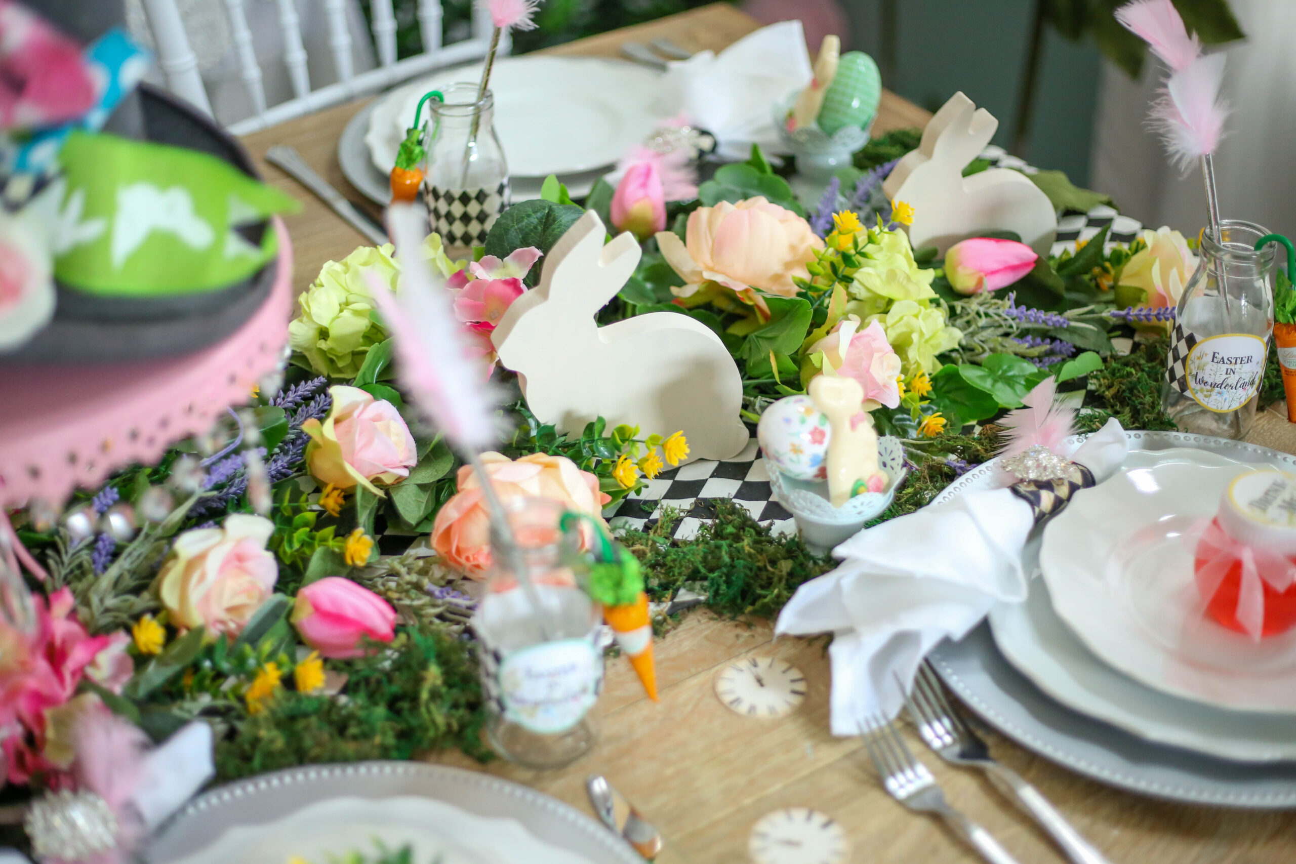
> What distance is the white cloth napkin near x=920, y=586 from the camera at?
781mm
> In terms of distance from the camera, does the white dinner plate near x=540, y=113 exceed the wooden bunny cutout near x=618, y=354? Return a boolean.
true
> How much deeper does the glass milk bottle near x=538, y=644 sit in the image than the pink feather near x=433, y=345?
91mm
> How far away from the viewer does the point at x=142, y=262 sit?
584mm
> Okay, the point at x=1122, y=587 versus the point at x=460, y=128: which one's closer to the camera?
the point at x=1122, y=587
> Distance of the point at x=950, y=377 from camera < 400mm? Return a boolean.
false
